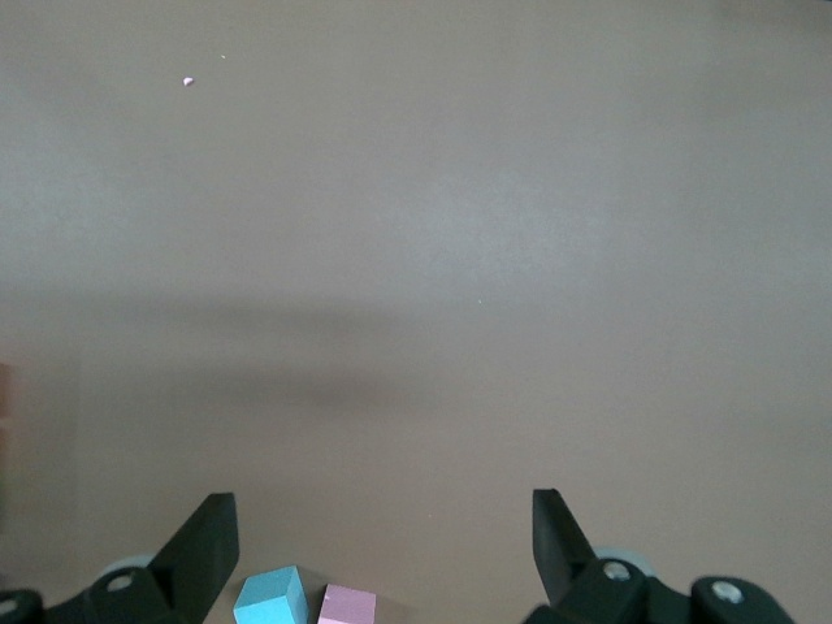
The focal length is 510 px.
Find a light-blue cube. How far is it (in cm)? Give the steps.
Position in the image: (273, 598)
Opposite edges: (239, 594), (303, 594)
Size in the image = 303 - 239 = 64 px
Real size ~ 7.0 cm
Distance from the camera = focal length * real size / size in the image = 510 * 7.0 / 64 = 55.8 cm
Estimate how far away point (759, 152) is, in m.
0.555
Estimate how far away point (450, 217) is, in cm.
55.4
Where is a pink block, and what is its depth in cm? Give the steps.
Position in the image: (347, 605)
Opposite edges: (323, 603), (375, 603)
Size in the image = 375 - 323 = 52 px
Real size ~ 6.0 cm
Distance from the camera = focal length * real size / size in the image = 510 * 6.0 / 52 = 58.8 cm
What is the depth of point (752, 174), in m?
0.557
